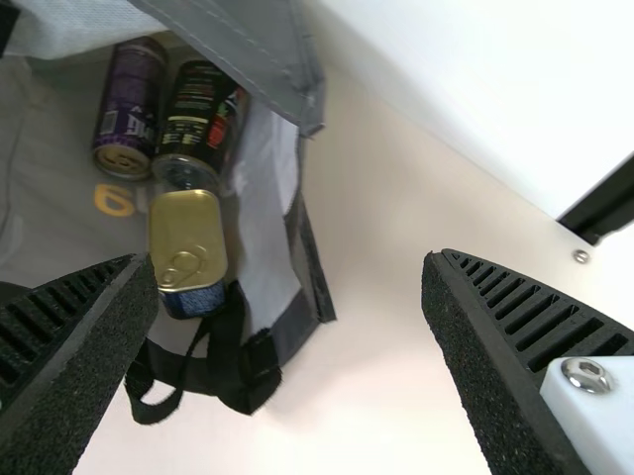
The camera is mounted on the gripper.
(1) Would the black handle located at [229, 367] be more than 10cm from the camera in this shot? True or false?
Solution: true
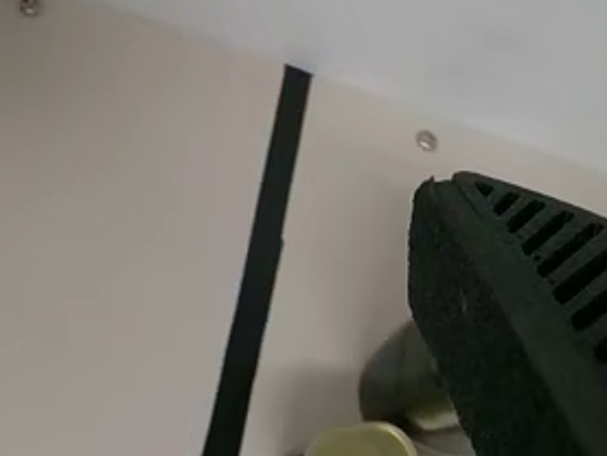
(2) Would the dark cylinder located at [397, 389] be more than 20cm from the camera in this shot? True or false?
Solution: true
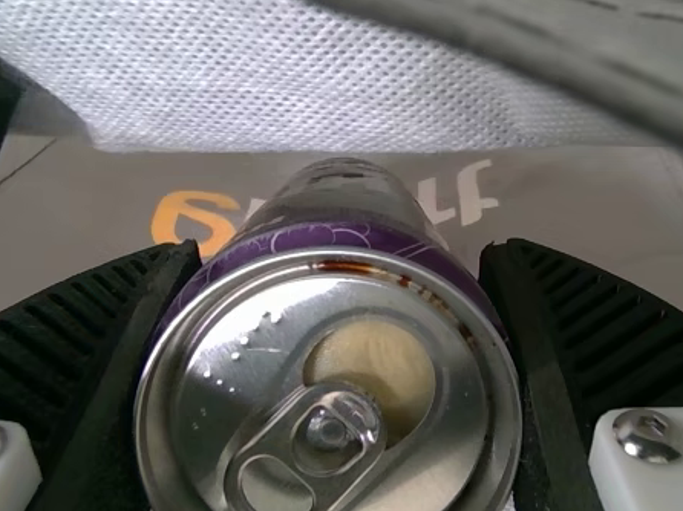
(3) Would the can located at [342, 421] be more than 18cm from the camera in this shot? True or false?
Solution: false
